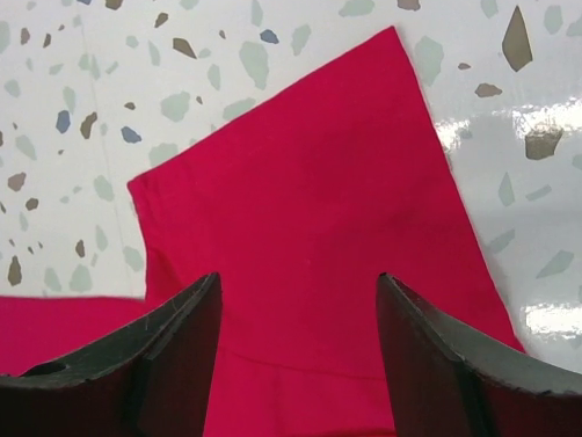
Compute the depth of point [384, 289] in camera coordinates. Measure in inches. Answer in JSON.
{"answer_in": 5.4}
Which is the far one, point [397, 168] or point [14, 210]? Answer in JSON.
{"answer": "point [14, 210]"}
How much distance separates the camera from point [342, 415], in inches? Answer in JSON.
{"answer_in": 10.1}
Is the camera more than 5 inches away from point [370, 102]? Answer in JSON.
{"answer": true}
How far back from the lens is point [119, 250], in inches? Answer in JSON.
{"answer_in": 12.0}
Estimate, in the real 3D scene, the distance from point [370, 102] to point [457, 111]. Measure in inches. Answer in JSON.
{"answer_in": 1.7}
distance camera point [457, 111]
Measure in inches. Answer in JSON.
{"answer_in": 8.4}
